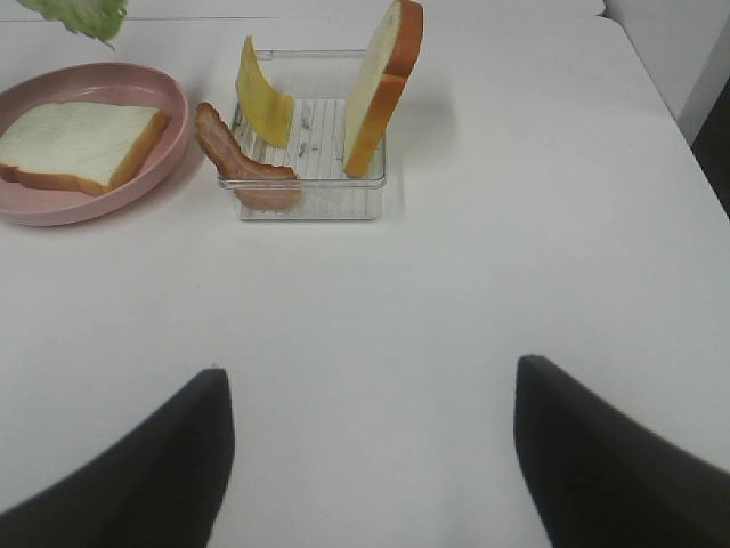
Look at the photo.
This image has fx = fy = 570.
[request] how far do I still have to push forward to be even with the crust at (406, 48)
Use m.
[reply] 0.319 meters
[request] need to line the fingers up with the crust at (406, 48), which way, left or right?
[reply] right
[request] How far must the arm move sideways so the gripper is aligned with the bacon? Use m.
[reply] 0.107 meters to the left
